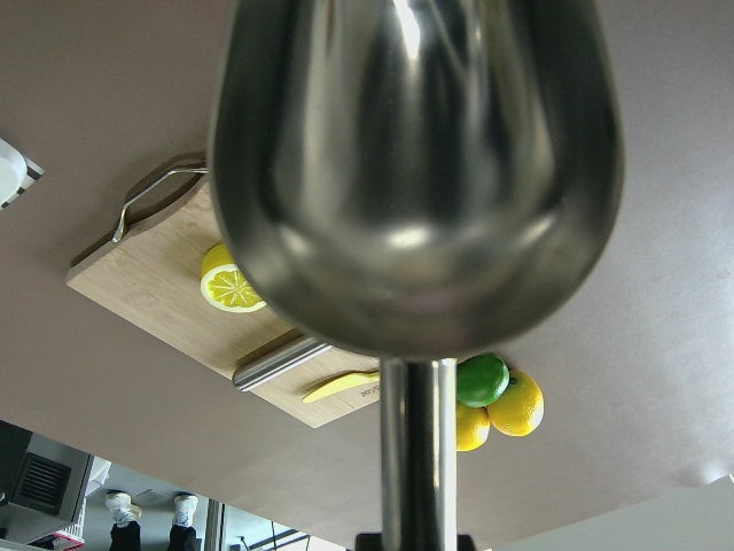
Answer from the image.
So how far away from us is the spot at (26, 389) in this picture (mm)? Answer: 548 millimetres
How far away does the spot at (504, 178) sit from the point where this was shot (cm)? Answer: 11.9 centimetres
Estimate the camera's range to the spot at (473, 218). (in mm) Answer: 117 millimetres
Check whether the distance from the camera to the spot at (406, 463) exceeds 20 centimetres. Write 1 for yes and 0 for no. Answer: 0
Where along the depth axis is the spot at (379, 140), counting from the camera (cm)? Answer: 11.4 centimetres
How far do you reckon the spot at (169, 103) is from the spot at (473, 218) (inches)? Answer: 11.6 inches
